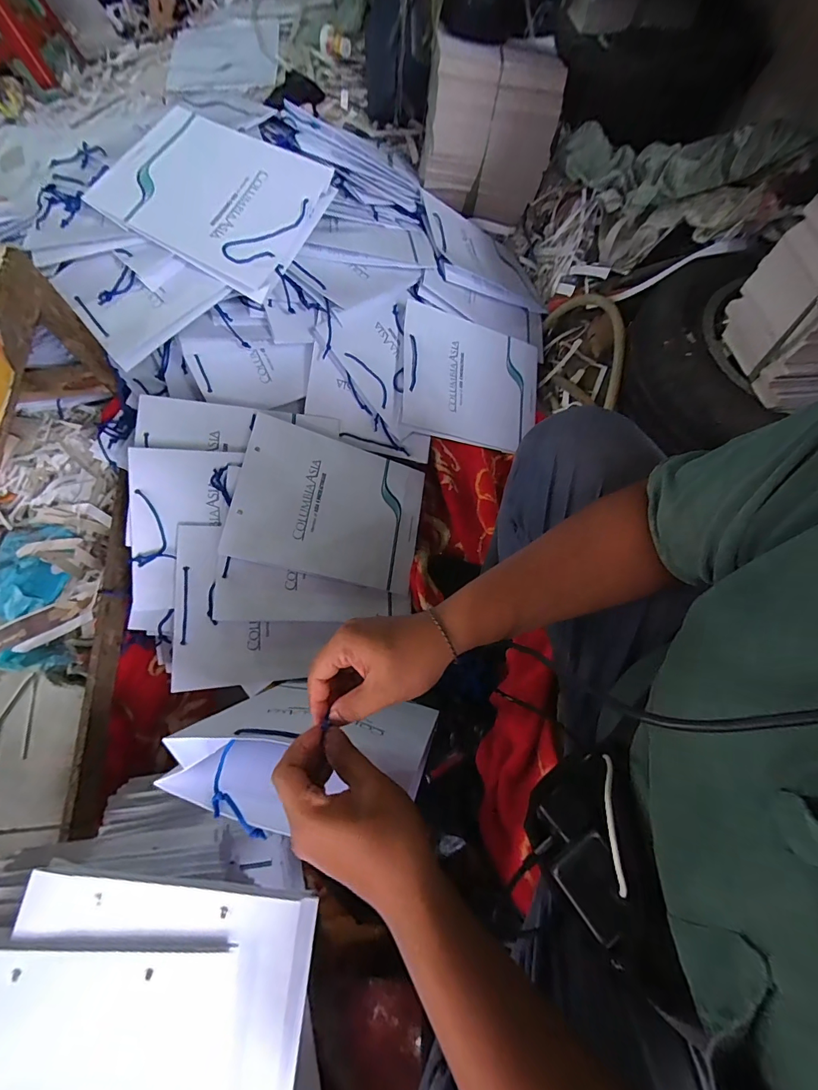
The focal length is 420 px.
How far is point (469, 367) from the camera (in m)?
0.888
